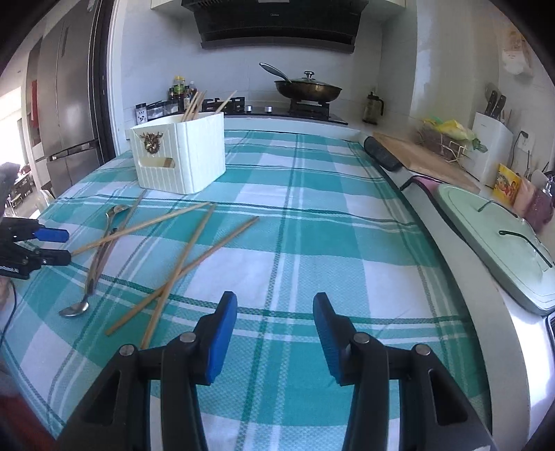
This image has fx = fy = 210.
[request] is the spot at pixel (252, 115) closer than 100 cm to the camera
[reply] Yes
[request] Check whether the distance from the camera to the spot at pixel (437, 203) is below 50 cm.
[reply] Yes
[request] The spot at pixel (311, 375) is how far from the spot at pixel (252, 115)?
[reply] 87.7 cm
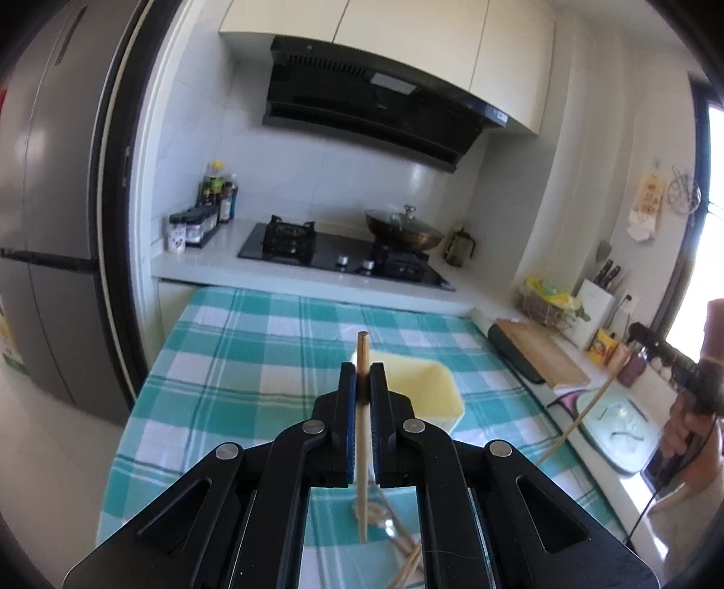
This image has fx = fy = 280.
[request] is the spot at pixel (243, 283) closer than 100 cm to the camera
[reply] Yes
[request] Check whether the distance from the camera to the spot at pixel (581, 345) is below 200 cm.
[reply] Yes
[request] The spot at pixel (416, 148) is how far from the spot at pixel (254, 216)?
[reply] 78.5 cm
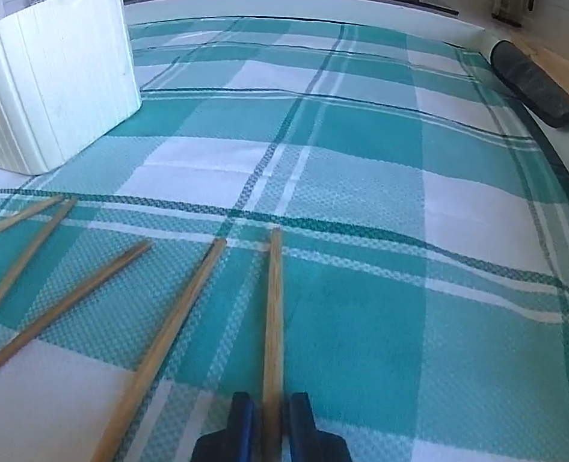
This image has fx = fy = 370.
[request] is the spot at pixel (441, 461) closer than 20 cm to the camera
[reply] Yes
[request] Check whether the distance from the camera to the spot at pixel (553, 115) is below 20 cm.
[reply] No
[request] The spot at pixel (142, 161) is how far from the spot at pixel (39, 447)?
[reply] 18.5 cm
